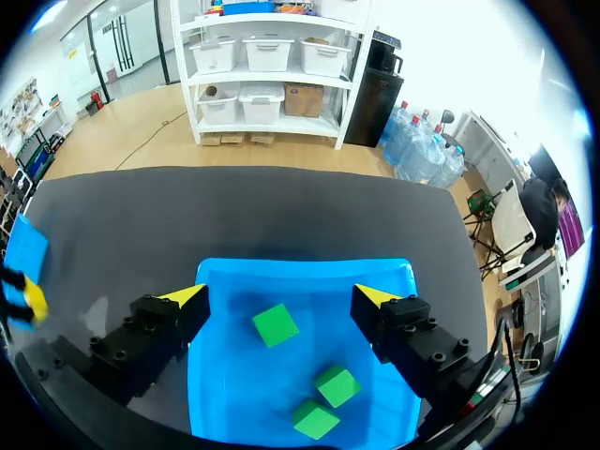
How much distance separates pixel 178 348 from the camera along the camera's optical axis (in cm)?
6.1

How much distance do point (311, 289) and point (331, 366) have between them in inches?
3.37

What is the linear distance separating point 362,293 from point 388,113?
5.211ft

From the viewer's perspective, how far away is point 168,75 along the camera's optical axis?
81.53 inches

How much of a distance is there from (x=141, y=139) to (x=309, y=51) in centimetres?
172.3

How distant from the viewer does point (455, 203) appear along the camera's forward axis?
0.29 metres

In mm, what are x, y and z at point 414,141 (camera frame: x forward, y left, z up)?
(1073, -860, 530)

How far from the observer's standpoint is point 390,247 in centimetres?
23.2

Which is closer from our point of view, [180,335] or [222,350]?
[180,335]

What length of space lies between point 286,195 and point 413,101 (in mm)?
1840

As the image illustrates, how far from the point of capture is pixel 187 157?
1.34 meters

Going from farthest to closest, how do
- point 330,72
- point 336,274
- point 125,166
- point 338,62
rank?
point 125,166, point 330,72, point 338,62, point 336,274

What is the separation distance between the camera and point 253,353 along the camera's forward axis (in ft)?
0.51

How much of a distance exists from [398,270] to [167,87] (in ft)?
11.51

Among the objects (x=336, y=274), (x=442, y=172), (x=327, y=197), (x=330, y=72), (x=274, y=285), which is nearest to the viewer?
(x=336, y=274)

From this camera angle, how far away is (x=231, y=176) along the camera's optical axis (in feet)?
0.89

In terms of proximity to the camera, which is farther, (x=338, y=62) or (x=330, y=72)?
(x=330, y=72)

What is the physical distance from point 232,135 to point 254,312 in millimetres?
1473

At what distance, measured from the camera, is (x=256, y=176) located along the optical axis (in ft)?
0.90

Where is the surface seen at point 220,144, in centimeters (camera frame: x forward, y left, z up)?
(141.6, 52.8, 58.1)

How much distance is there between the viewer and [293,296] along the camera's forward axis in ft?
0.62

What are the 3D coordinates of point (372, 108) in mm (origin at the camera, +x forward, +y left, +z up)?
(1202, -622, 817)

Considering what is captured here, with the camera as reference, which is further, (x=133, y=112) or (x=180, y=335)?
(x=133, y=112)
